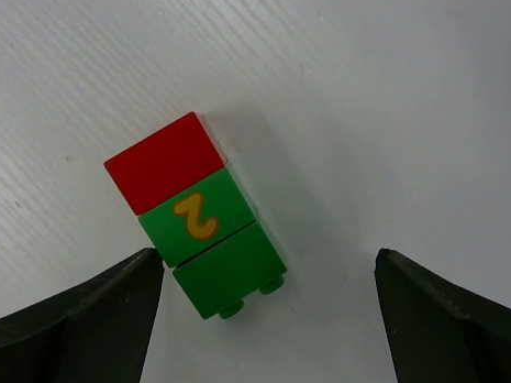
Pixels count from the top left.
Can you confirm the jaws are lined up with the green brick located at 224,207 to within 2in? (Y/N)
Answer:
Y.
